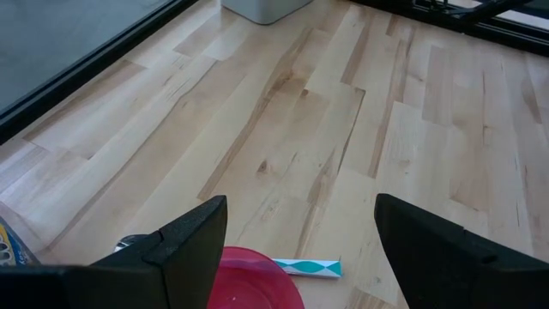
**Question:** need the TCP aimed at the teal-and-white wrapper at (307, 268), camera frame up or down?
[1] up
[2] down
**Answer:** [2] down

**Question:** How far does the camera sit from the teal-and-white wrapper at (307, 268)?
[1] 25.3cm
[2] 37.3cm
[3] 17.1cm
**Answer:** [1] 25.3cm

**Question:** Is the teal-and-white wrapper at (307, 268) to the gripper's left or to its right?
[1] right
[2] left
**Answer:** [1] right

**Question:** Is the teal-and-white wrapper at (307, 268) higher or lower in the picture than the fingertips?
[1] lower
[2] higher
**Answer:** [1] lower

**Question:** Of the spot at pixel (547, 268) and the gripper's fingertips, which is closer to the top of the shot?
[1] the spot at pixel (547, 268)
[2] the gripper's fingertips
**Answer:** [2] the gripper's fingertips

